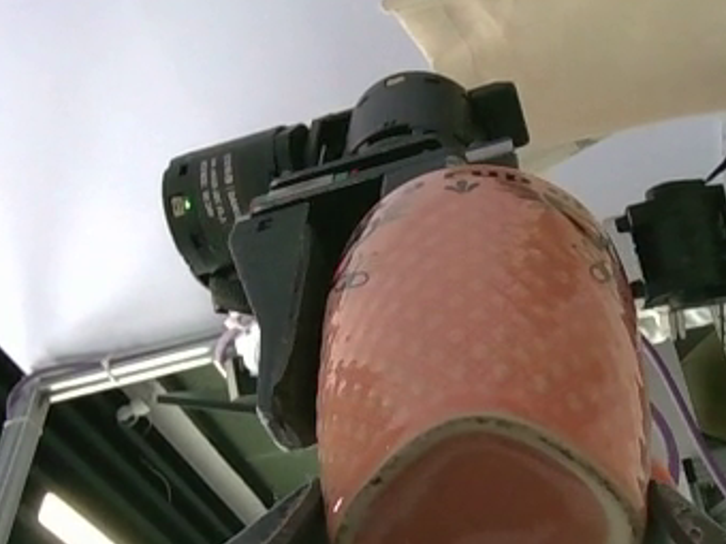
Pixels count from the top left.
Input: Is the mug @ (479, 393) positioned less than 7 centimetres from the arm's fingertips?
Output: Yep.
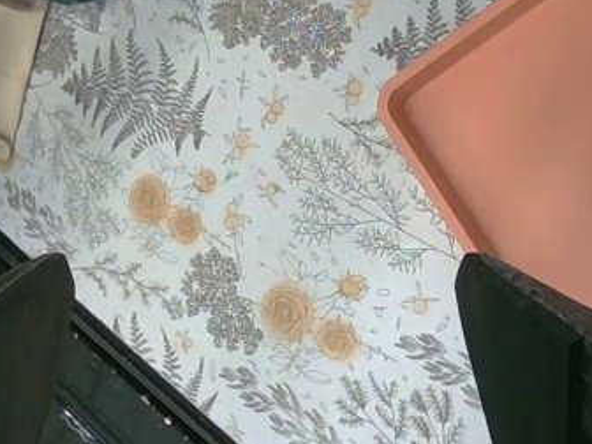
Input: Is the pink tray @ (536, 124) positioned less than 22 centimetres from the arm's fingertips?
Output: Nope.
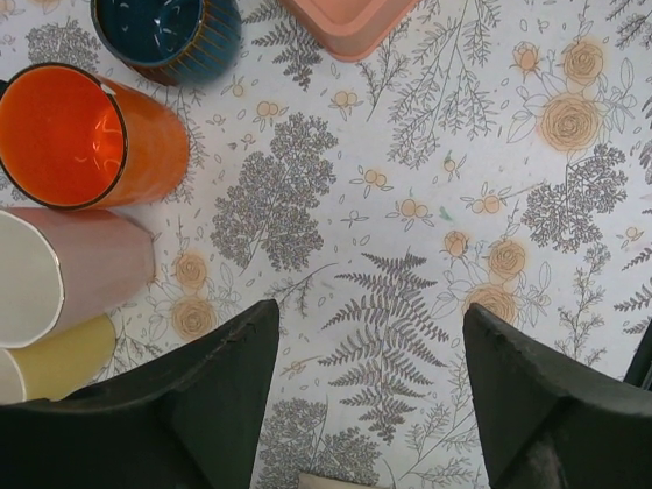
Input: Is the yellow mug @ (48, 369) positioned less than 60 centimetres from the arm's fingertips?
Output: Yep.
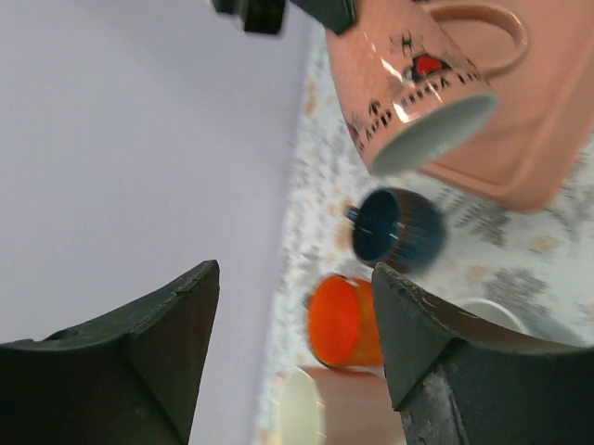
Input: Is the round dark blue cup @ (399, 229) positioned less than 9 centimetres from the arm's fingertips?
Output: Nope.
